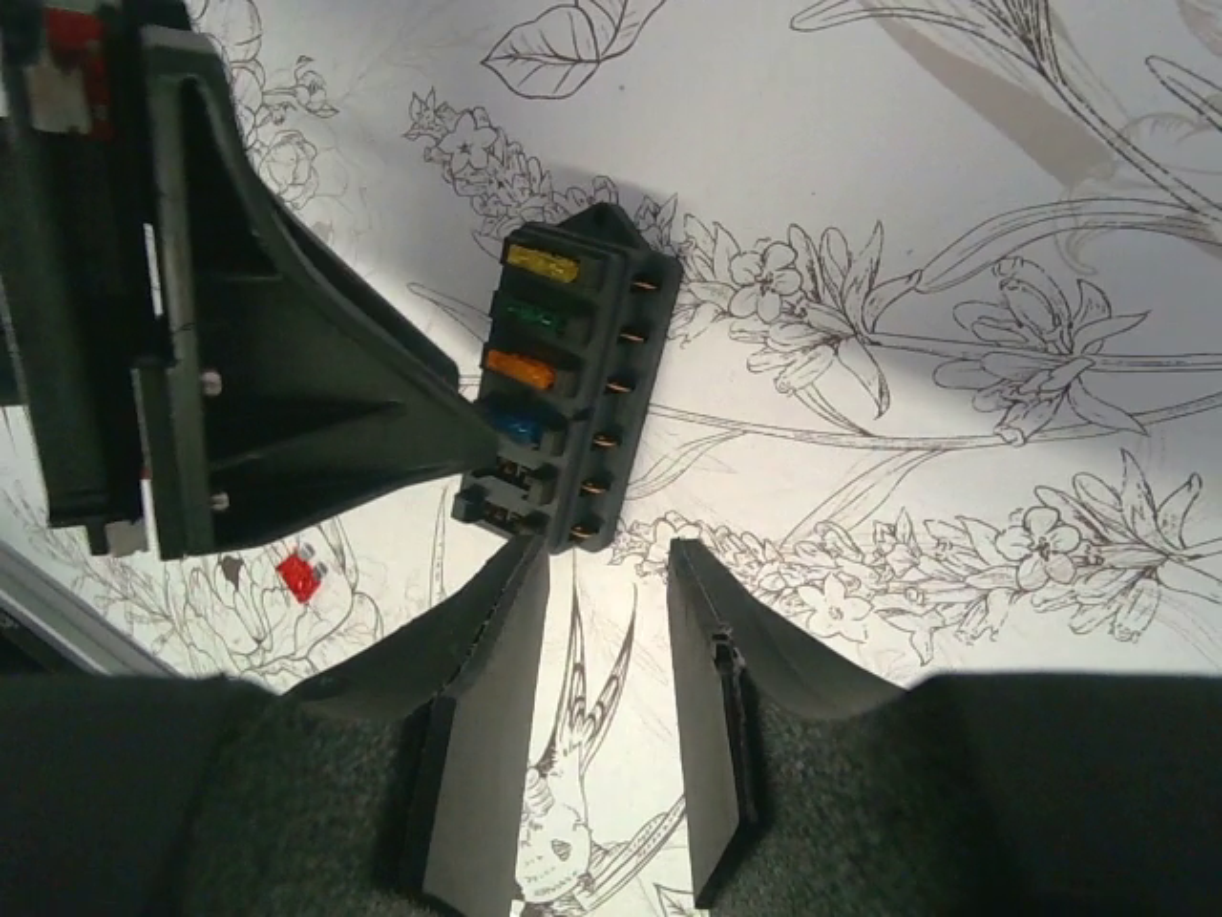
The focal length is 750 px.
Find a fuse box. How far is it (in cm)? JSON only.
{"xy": [564, 392], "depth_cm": 21.0}
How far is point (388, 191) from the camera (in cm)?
26.0
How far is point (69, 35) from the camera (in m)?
0.117
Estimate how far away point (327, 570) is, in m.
0.307
